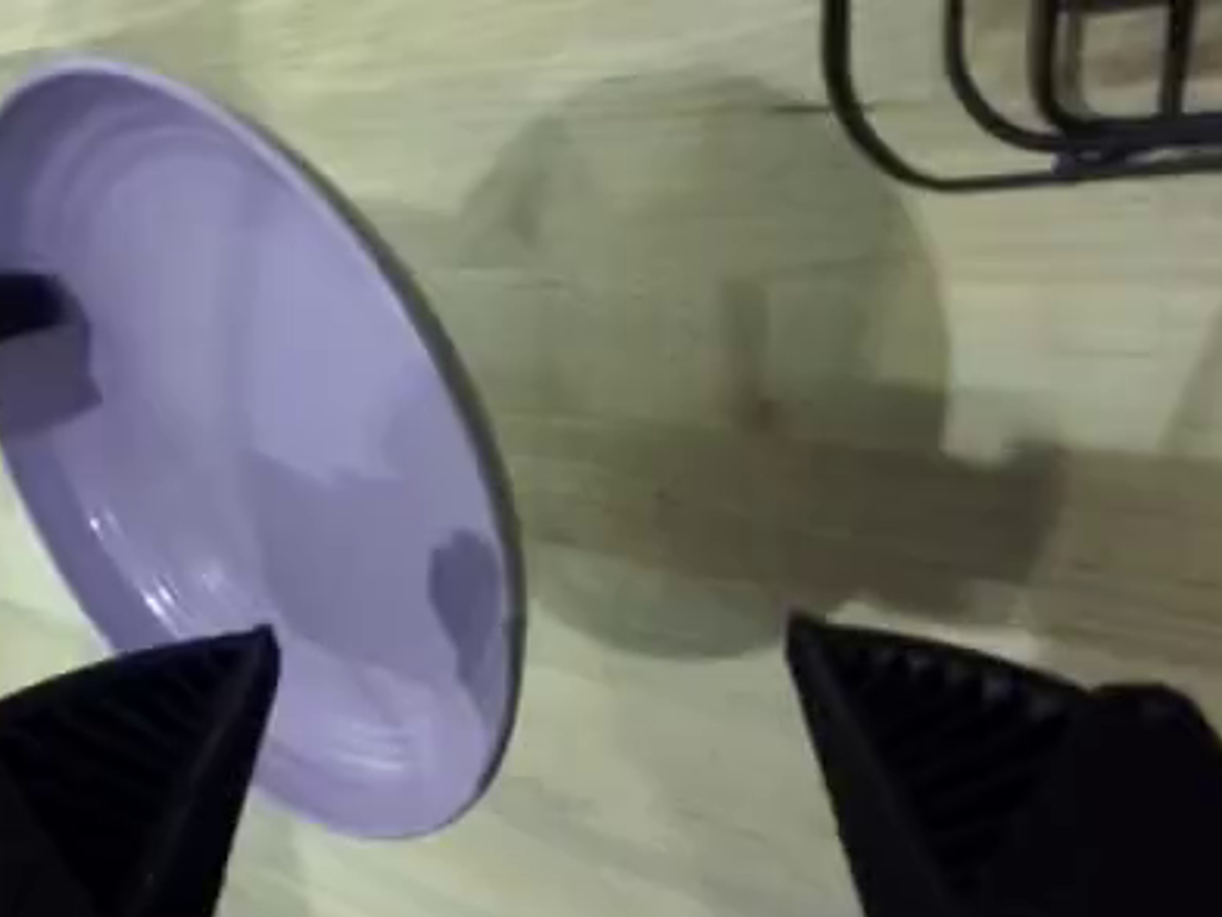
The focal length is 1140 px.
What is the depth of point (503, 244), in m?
0.382
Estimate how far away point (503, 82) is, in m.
0.370
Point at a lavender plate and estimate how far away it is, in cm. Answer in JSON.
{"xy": [241, 435], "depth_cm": 26.4}
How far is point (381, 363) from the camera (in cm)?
21.5
